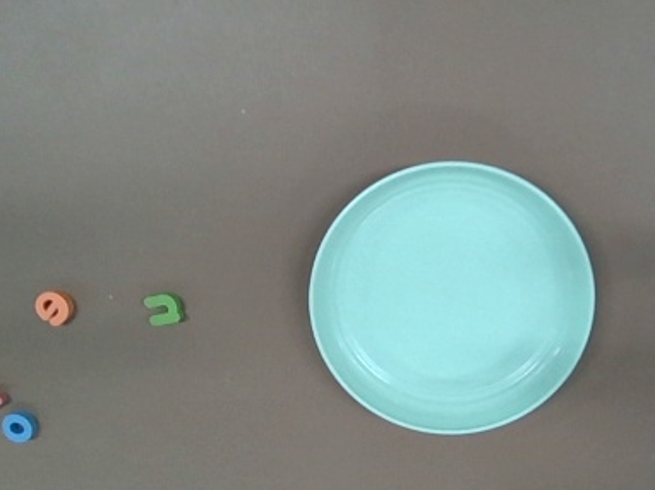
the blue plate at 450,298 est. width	20 cm
